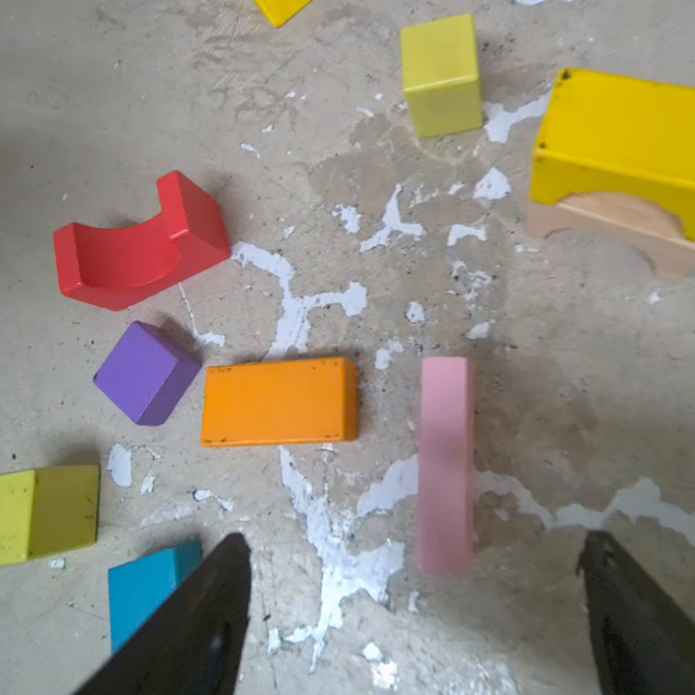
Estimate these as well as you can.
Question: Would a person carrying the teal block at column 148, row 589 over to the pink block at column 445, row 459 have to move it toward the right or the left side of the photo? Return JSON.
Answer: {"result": "right"}

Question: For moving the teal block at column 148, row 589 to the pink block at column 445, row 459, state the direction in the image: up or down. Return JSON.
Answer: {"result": "up"}

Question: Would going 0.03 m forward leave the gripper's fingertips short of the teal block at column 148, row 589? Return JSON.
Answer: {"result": true}

